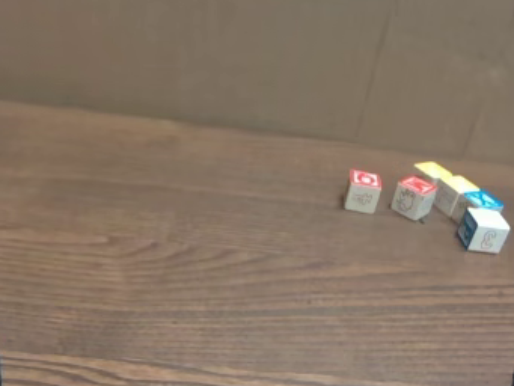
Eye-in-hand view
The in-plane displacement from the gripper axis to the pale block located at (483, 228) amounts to 8.2 inches to the right and 5.8 inches down.
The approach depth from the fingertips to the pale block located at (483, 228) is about 12.1 inches.
